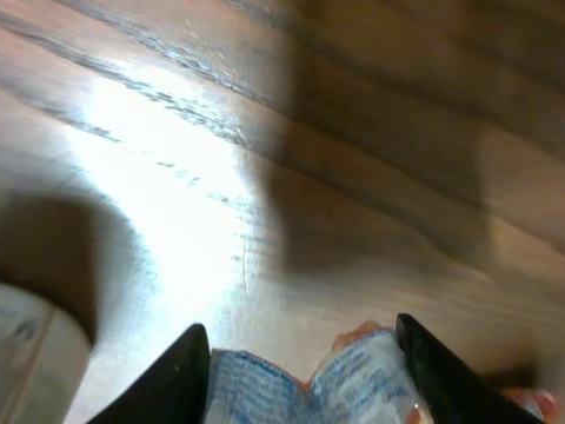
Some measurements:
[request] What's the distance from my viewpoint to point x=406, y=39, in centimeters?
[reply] About 9.6 centimeters from the camera.
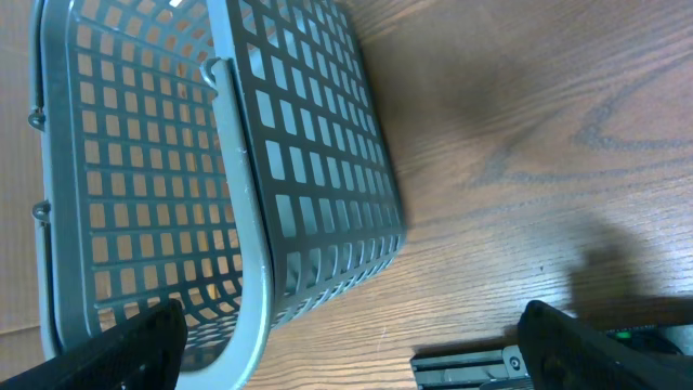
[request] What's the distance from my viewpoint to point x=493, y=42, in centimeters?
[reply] About 37.2 centimeters from the camera.
